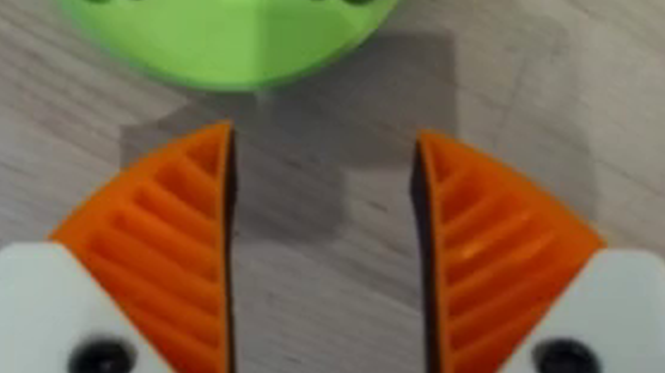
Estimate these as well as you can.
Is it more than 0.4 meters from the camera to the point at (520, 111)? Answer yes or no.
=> no
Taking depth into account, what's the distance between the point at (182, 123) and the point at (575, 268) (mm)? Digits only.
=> 111
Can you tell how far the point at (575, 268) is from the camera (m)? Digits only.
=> 0.139
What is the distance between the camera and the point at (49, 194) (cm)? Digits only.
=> 22.0
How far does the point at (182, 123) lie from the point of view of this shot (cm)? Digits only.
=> 21.6
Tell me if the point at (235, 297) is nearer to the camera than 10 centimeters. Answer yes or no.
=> no
